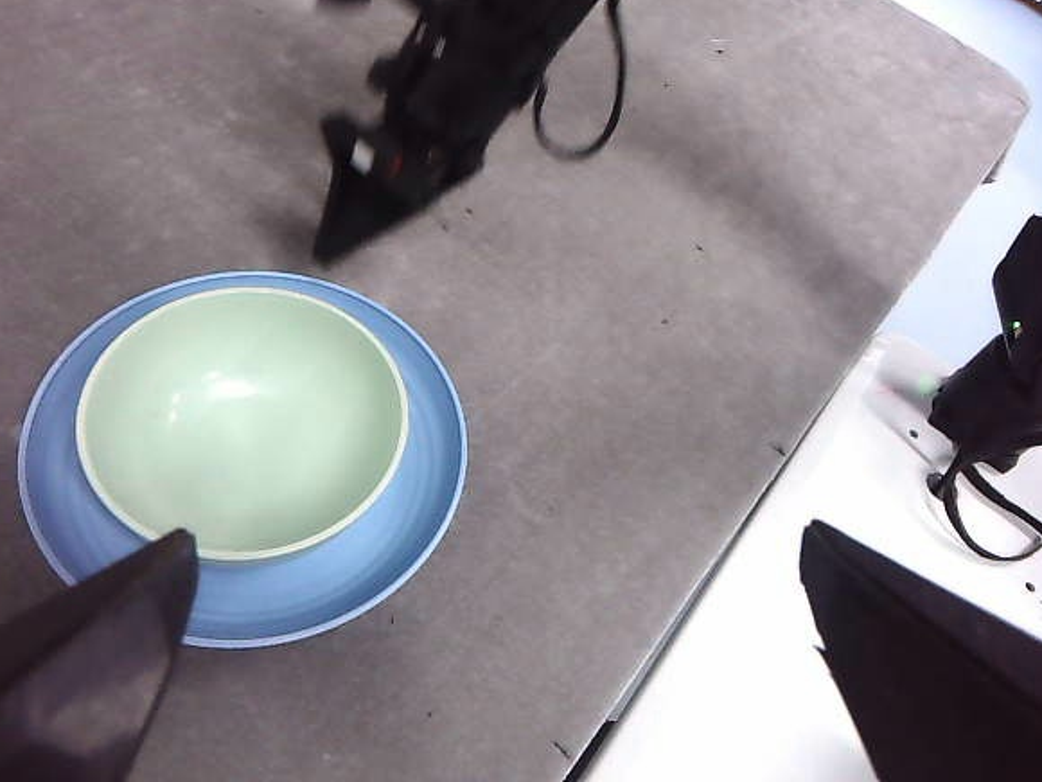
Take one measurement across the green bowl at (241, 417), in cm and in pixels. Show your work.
Actual span ≈ 12.8 cm
Opposite edges: (76, 424), (406, 424)
Span in pixels = 406 - 76 = 330 px
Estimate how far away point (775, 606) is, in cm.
42.2
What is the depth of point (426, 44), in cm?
39.5
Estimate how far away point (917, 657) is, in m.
0.09
